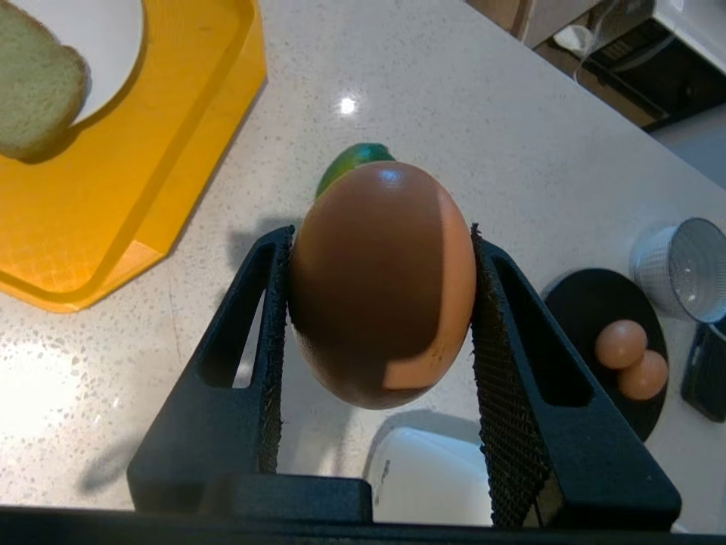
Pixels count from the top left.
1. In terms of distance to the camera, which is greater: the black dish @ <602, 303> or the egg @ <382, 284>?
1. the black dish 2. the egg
1. the black dish
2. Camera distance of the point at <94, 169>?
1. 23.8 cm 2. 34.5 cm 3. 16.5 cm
2. 34.5 cm
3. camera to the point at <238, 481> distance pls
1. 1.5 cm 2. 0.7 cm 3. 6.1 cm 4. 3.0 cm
3. 6.1 cm
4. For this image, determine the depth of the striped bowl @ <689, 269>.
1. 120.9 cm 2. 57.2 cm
2. 57.2 cm
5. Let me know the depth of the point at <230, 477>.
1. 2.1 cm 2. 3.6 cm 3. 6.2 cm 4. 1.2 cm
3. 6.2 cm
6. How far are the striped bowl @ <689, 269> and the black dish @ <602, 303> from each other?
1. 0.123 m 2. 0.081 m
1. 0.123 m
